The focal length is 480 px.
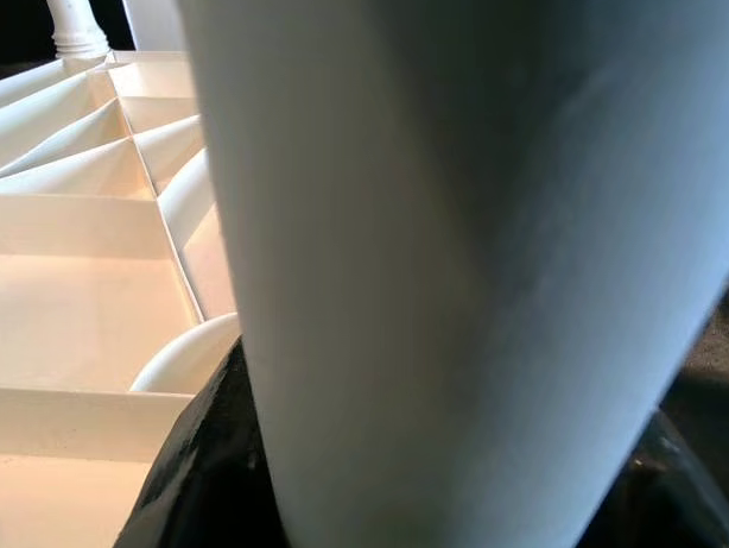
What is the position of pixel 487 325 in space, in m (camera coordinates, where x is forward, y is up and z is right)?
(0.051, -0.005, 0.013)

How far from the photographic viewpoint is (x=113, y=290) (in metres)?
0.217

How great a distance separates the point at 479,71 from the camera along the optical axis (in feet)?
0.133

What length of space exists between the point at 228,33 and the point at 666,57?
3.9 cm

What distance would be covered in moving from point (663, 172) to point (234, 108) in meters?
0.042

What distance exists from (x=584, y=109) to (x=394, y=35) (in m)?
0.018

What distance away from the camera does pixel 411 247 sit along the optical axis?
0.048m

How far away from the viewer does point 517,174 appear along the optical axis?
44mm

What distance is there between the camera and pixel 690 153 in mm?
44

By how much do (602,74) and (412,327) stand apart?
2.9 centimetres

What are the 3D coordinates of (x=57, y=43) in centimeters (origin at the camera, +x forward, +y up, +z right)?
(40.8, 19.8, -26.3)

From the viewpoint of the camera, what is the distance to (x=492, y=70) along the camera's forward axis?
0.040 metres

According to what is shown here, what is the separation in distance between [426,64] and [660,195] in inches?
1.01

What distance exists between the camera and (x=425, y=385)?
0.055 metres

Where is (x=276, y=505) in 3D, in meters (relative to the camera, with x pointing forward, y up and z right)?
(0.062, -0.030, -0.011)

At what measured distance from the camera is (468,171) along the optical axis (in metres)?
0.044

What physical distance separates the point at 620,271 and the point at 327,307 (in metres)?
0.031

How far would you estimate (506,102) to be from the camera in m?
0.042
